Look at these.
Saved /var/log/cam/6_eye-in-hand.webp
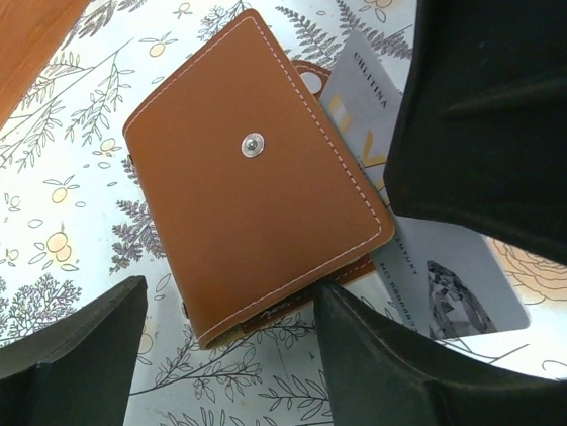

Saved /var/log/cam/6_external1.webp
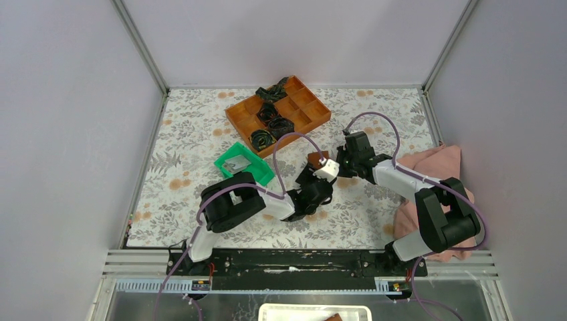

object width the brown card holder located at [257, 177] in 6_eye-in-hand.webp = 8 centimetres
